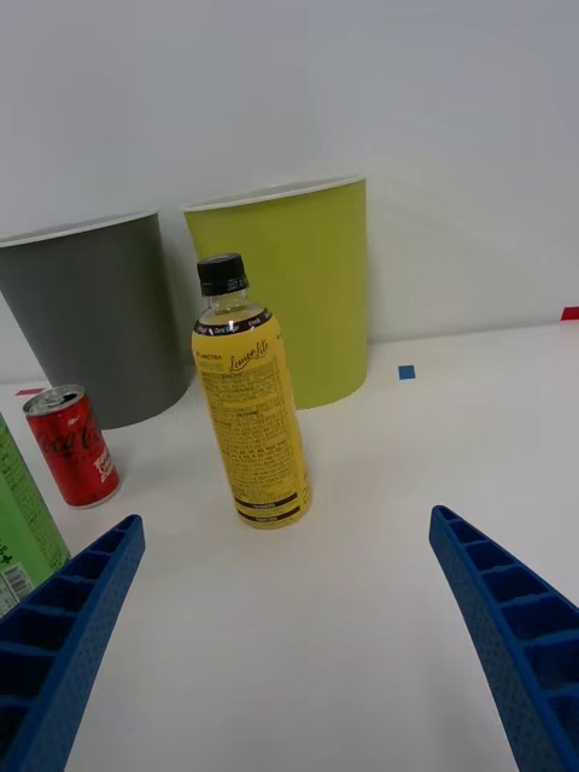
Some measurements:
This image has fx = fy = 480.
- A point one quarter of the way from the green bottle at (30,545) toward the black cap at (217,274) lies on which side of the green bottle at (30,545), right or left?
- right
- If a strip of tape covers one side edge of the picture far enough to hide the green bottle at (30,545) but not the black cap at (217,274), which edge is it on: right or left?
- left
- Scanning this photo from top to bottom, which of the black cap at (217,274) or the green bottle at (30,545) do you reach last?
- the green bottle
